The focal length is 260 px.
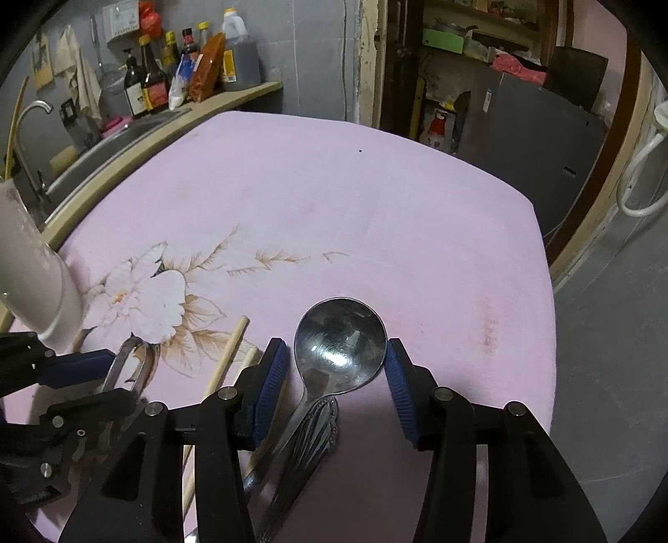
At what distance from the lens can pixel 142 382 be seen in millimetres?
108

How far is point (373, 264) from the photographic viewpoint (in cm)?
15.3

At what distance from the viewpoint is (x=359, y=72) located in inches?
18.03

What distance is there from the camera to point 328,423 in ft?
0.331

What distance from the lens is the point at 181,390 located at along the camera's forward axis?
0.108m

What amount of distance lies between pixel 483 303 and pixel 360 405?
0.094 m

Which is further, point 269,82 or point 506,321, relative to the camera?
point 269,82

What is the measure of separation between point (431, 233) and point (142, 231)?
0.234 metres

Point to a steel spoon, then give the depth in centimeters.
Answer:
(339, 346), 11.3 centimeters

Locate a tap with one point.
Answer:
(18, 140)

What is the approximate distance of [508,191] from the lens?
214 millimetres

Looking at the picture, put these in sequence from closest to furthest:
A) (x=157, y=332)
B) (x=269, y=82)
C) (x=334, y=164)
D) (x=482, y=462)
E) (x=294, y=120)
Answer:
(x=482, y=462)
(x=157, y=332)
(x=334, y=164)
(x=294, y=120)
(x=269, y=82)

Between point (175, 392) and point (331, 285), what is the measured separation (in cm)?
10.6

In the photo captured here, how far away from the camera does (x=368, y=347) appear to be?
0.112m

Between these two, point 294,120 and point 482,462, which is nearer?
point 482,462

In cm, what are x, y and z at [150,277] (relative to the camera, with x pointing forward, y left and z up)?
(14.7, 12.6, 0.1)

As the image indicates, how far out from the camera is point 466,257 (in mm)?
156

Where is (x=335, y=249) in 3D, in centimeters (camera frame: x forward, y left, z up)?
(16.0, -0.2, 1.8)

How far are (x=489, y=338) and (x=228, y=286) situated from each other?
0.154 metres
